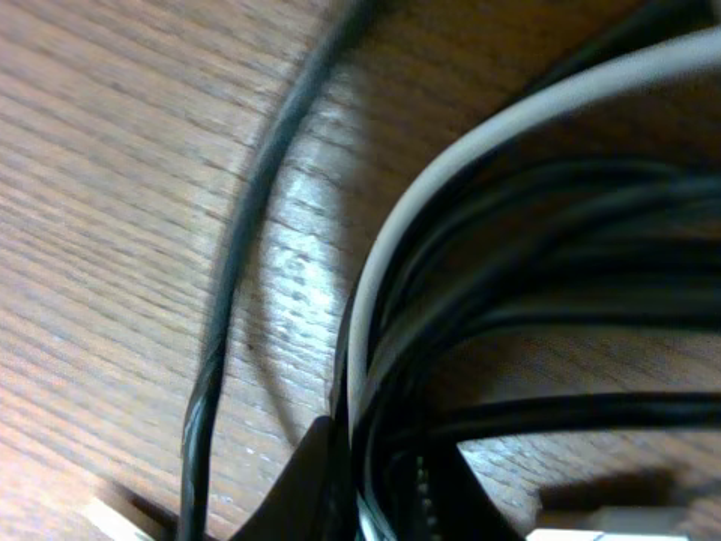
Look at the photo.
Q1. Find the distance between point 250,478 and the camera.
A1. 11.4 centimeters

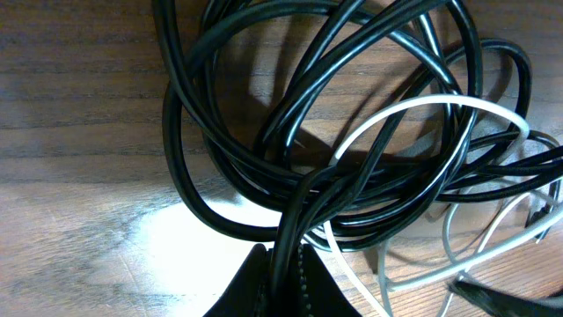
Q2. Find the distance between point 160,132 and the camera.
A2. 8.8 centimeters

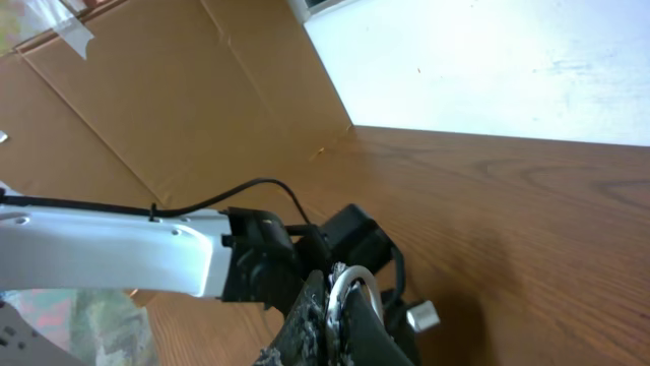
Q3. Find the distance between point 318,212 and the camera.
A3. 80.3 centimeters

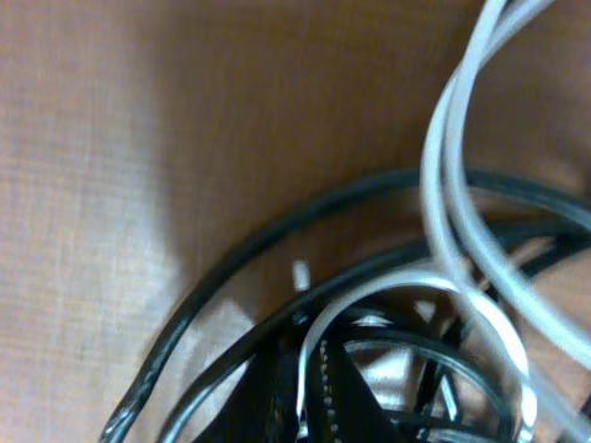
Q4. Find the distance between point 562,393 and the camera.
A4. 10.3 centimeters

